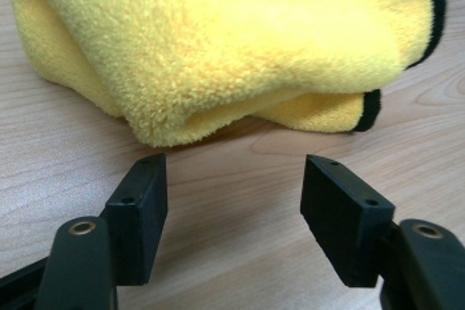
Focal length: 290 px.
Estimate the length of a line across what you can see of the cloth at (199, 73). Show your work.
Physical span ~ 16.3 cm
Opposite edges: (39, 73), (401, 73)
Span in the image = 401 - 39 = 362 px
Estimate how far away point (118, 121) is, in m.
0.137
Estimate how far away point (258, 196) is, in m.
0.133
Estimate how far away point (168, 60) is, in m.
0.083
